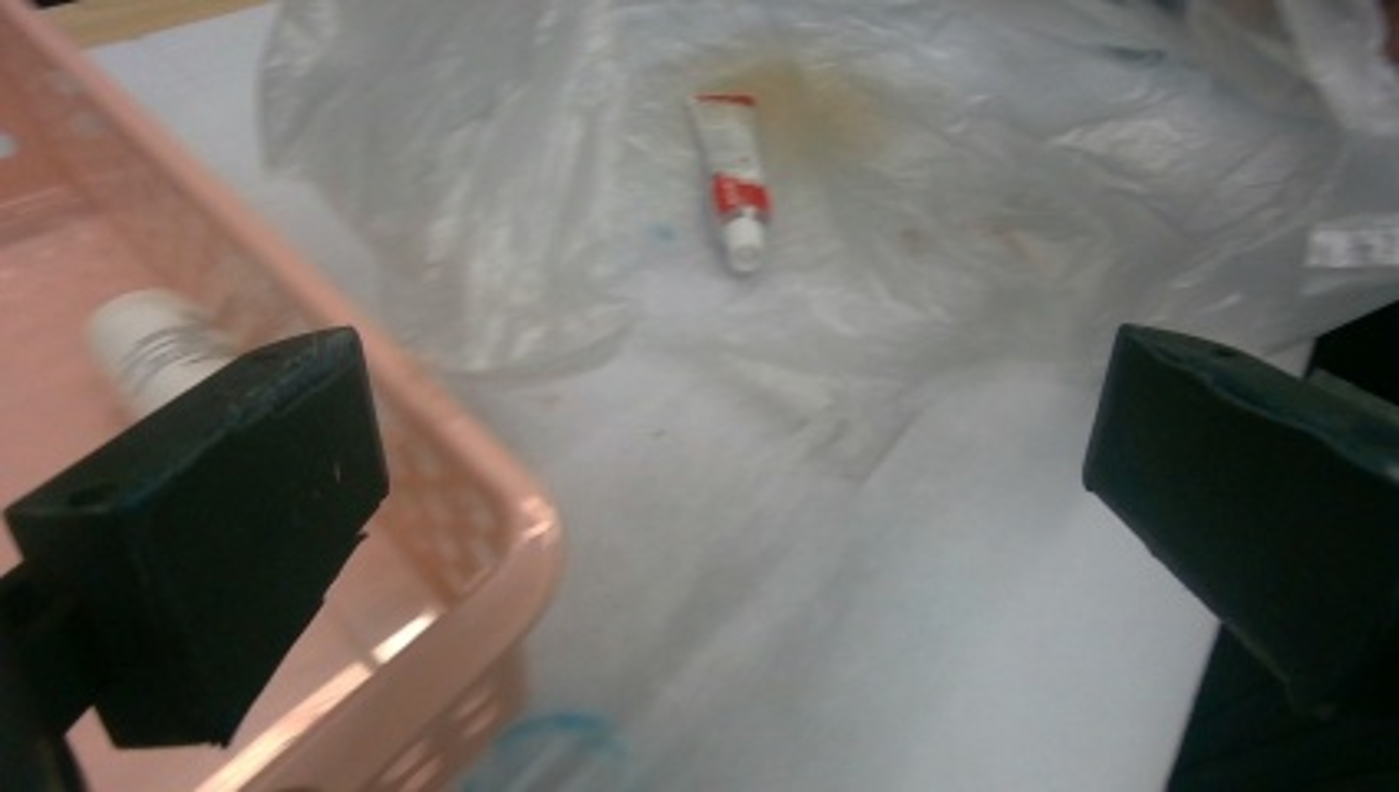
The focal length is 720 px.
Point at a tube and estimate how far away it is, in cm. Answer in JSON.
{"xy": [734, 163], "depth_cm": 29.8}
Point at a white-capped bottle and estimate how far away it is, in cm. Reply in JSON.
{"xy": [143, 338], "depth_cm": 18.7}
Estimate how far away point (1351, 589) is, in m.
0.06
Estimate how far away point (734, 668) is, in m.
0.18
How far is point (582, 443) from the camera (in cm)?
21.9
